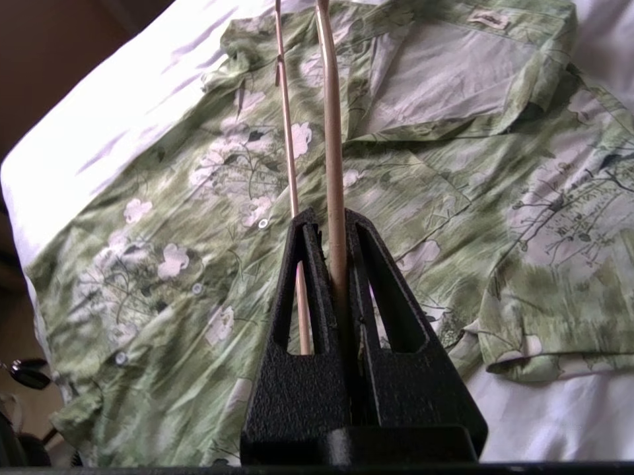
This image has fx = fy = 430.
<question>Estimate how far from the lens point (113, 37) is.
1: 142 cm
2: 75 cm
3: 271 cm</question>
<answer>1: 142 cm</answer>
<question>Estimate how far from the lens point (571, 385) is.
1: 87 cm
2: 52 cm
3: 32 cm</question>
<answer>3: 32 cm</answer>
<question>Estimate how far from the lens point (286, 23) is.
1: 32 cm
2: 64 cm
3: 16 cm
4: 128 cm</question>
<answer>2: 64 cm</answer>
<question>Estimate how far from the lens point (588, 211) is.
1: 59 cm
2: 13 cm
3: 22 cm
4: 36 cm</question>
<answer>4: 36 cm</answer>
<question>Estimate how far from the lens point (506, 144) is.
1: 61 cm
2: 41 cm</question>
<answer>2: 41 cm</answer>
